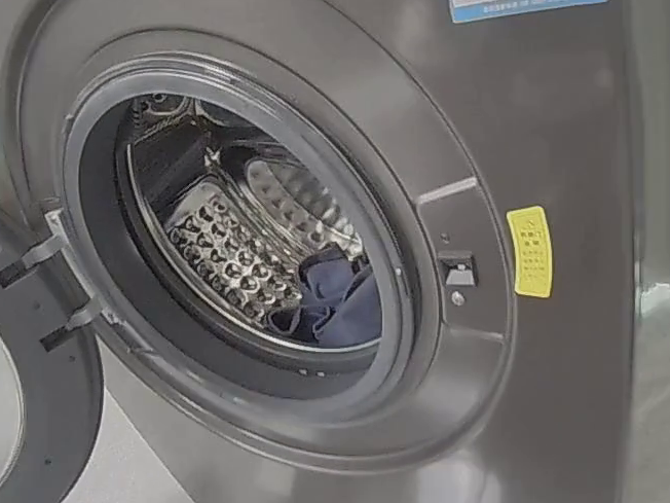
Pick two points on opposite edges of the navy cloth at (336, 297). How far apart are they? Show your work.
Physical span: about 9.8 cm
Edge pixels: (316, 344), (352, 261)
Span in pixels = sqrt((352 - 316)^2 + (344 - 261)^2) = 90 px
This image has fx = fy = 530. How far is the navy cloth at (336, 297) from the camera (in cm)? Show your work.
Distance from the camera = focal length * physical span / span in pixels = 530 * 9.8 / 90 = 57.7 cm
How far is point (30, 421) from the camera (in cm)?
47.8
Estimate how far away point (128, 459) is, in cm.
93.1
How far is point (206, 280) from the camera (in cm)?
57.7
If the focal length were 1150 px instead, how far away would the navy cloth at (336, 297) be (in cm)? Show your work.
Distance from the camera = focal length * physical span / span in pixels = 1150 * 9.8 / 90 = 125.2 cm
